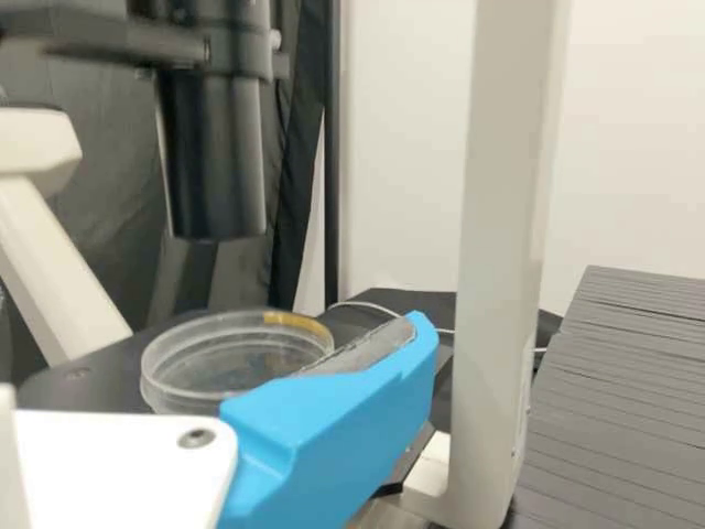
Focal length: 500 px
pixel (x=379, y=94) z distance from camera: 1059mm
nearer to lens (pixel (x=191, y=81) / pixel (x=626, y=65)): pixel (x=191, y=81)
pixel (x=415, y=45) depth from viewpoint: 994mm
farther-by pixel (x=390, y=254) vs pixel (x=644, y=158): 302mm
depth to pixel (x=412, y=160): 1053mm
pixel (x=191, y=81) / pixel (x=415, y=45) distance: 878mm
